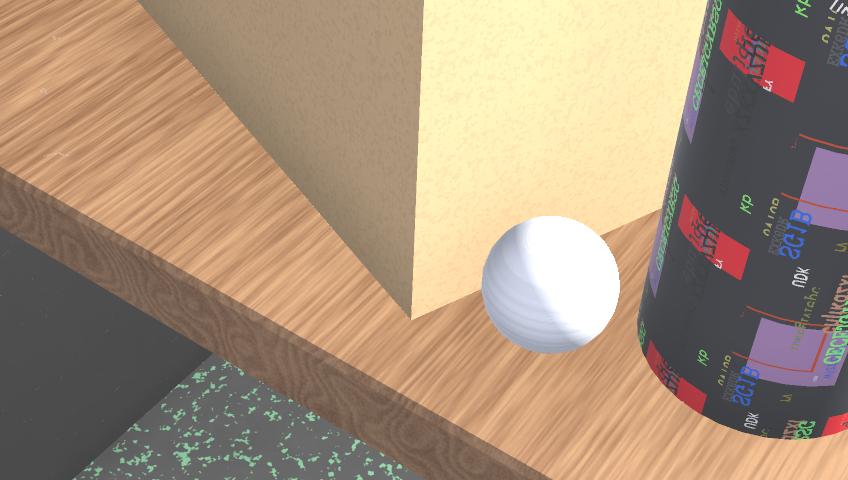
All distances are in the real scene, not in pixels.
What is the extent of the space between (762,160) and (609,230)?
118 millimetres

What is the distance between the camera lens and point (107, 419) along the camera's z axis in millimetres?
1251

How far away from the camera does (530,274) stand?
12.77 inches

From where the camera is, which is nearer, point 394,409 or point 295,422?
point 394,409

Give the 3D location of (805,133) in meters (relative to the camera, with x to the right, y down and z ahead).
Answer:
(0.080, -0.022, 0.260)

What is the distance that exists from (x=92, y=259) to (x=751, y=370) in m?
0.21

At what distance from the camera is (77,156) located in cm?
40.4

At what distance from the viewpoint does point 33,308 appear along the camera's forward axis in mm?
1081

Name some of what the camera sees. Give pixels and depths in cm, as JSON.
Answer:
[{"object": "ball", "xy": [550, 284], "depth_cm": 32.3}]

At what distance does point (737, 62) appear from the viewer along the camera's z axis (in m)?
0.27

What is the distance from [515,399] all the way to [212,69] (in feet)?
0.55

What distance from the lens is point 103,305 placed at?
3.820 feet

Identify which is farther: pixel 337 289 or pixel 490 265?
pixel 337 289

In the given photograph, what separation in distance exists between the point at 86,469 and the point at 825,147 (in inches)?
43.64

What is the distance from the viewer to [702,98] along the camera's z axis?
282 mm

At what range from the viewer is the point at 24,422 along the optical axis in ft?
3.73

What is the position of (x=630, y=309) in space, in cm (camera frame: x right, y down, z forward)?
(6.0, 2.0, 36.2)
